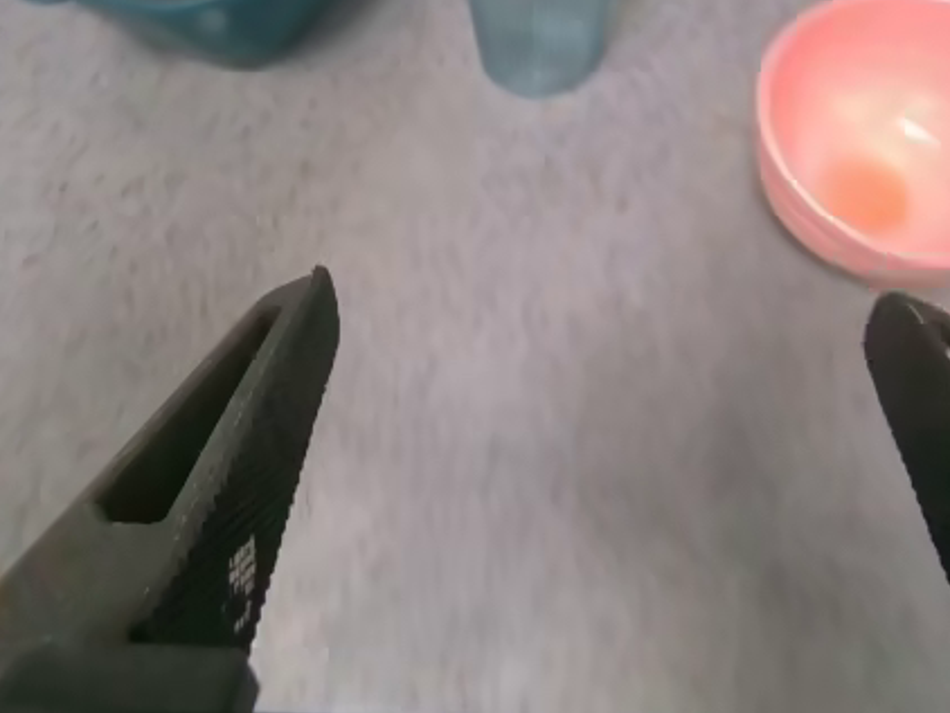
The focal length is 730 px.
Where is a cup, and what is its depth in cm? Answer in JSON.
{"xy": [539, 1], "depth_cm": 34.7}
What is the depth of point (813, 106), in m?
0.379
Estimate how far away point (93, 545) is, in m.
0.075
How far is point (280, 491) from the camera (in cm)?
9.8
